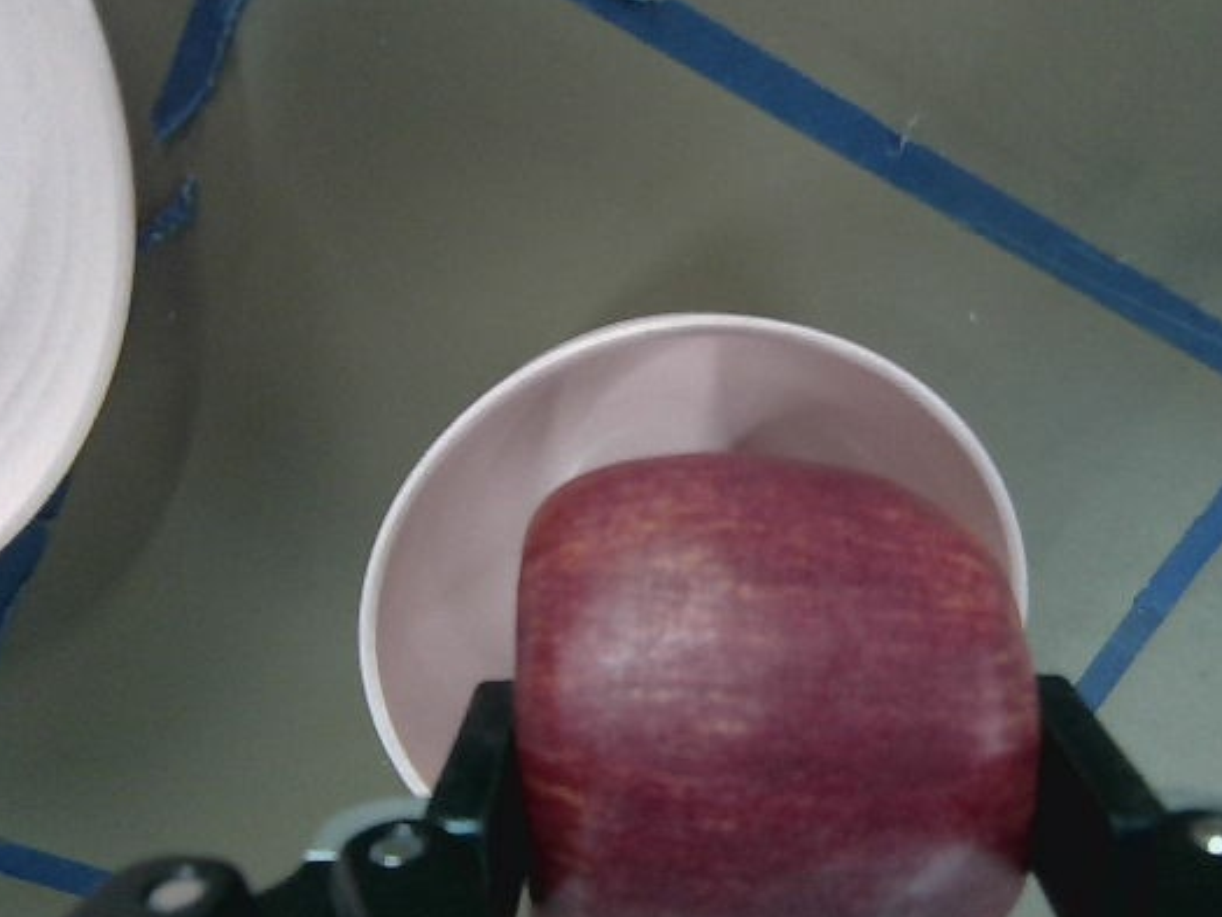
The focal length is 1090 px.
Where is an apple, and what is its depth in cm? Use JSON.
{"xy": [777, 717], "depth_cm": 12.3}
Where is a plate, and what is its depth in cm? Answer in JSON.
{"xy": [26, 134], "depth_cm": 19.6}
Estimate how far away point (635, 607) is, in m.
0.13
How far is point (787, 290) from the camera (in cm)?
23.2
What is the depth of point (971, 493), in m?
0.21
